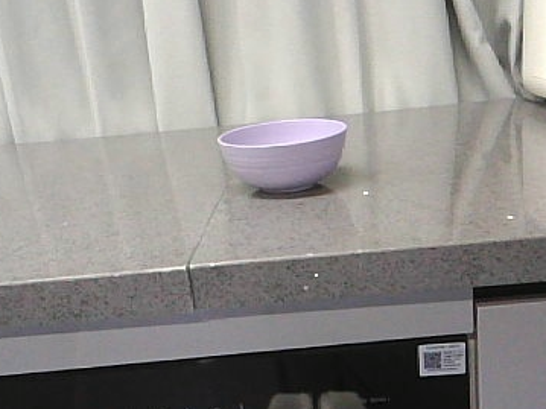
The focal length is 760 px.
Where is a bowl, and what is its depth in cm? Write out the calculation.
Location: (285, 155)
Edges: (222, 155), (339, 155)
Apparent span = 339 - 222 = 117 px
Physical span ~ 11.6 cm
Depth = focal length * physical span / apparent span = 760 * 11.6 / 117 = 75.4 cm
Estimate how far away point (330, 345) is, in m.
0.638
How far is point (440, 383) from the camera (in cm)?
65.0
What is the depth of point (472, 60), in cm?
116.7
